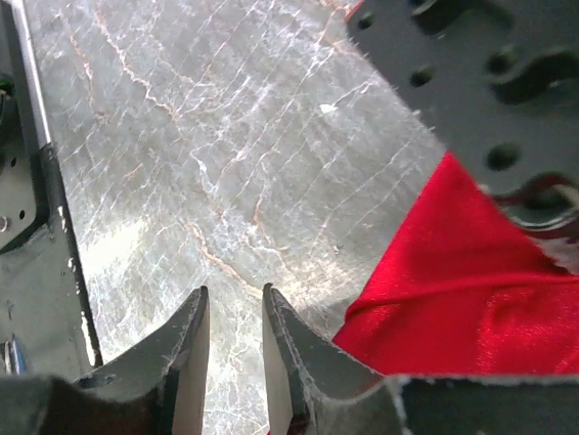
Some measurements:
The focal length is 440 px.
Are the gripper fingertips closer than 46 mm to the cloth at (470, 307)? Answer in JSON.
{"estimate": false}
